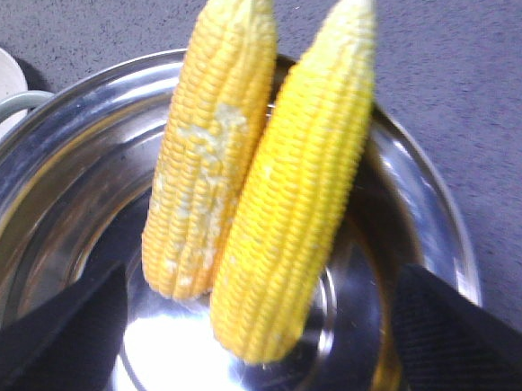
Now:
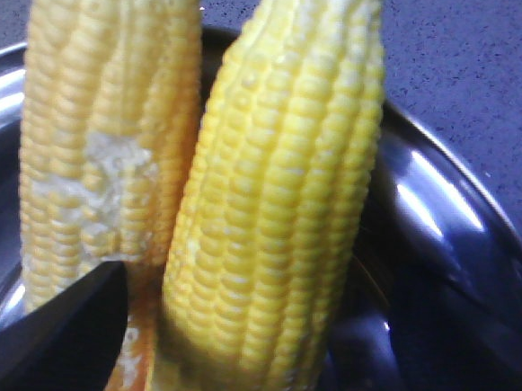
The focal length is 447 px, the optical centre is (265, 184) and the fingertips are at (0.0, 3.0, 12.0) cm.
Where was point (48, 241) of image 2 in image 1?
[182, 164]
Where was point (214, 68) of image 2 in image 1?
[280, 78]
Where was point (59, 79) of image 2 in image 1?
[207, 73]
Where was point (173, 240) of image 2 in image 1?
[251, 171]
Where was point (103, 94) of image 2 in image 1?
[228, 83]
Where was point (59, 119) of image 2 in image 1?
[203, 94]
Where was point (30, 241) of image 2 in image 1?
[169, 164]
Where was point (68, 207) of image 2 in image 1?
[198, 144]
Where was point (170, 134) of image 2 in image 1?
[255, 110]
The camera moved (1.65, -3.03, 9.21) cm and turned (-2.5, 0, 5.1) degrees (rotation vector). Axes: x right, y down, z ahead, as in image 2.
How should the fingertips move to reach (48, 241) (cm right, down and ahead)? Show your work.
Same point in image 1: (182, 164)
Lens distortion: small
Corrected for the turn = (182, 164) rotated by (2.5, 0, -5.1) degrees = (179, 152)
Shift in x = 179 - 48 = 131 px
Pixels from centre = 179 - 265 = -86 px
Depth = (focal length * move right - pixels from centre * move ahead) / shift = (447 * 1.65 - (-86) * 9.21) / 131 = (737.55 - (-792.06)) / 131 = 1529.61 / 131 = 11.7 cm
Right of the camera = (x - centre x) * depth / focal length = (48 - 265) * 11.7 / 447 = -5.7 cm
Down from the camera = (y - centre y) * depth / focal length = (241 - 184) * 11.7 / 447 = 1.5 cm
From the fingertips = (right, down, depth) - fingertips = (-5.7, 1.5, 11.7) - (0.0, 3.0, 12.0) = (-5.7, -1.5, -0.3) cm
Between the fingers? no
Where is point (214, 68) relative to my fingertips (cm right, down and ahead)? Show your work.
Same point in image 1: (280, 78)
Lens distortion: small
Corrected for the turn = (280, 78) rotated by (2.5, 0, -5.1) degrees = (270, 56)
Shift in x = 270 - 214 = 56 px
Pixels from centre = 270 - 265 = 5 px
Depth = (focal length * move right - pixels from centre * move ahead) / shift = (447 * 1.65 - 5 * 9.21) / 56 = (737.55 - 46.05) / 56 = 691.5 / 56 = 12.3 cm
Right of the camera = (x - centre x) * depth / focal length = (214 - 265) * 12.3 / 447 = -1.4 cm
Down from the camera = (y - centre y) * depth / focal length = (68 - 184) * 12.3 / 447 = -3.2 cm
From the fingertips = (right, down, depth) - fingertips = (-1.4, -3.2, 12.3) - (0.0, 3.0, 12.0) = (-1.4, -6.2, 0.3) cm
Between the fingers? no
